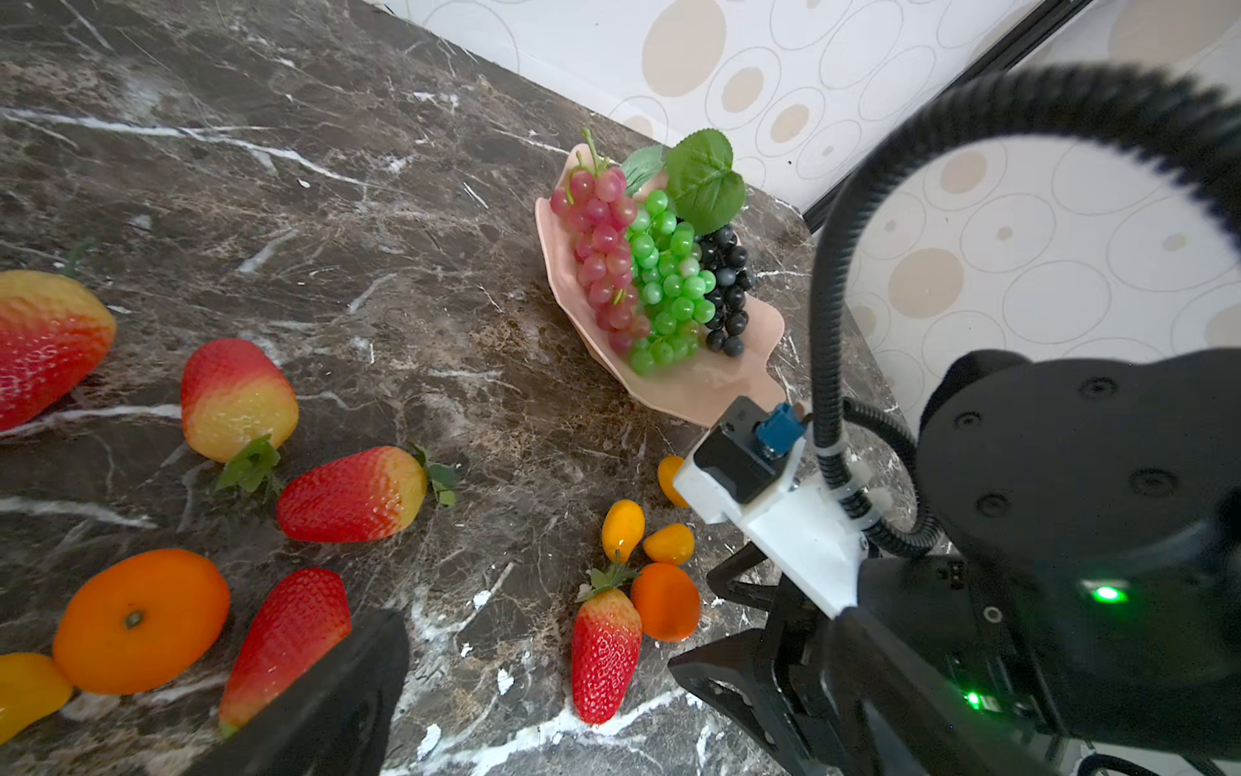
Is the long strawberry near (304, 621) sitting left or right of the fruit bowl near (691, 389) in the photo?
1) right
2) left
2
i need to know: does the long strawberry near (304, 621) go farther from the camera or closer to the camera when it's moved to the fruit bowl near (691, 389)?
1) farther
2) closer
1
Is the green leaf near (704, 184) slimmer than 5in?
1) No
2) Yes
2
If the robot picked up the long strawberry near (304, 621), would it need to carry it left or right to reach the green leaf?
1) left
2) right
2
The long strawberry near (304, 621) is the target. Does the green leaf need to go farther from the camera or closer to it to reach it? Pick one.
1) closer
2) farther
1
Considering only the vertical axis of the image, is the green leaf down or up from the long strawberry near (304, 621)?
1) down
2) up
2
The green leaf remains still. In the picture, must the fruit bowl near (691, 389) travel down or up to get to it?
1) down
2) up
2
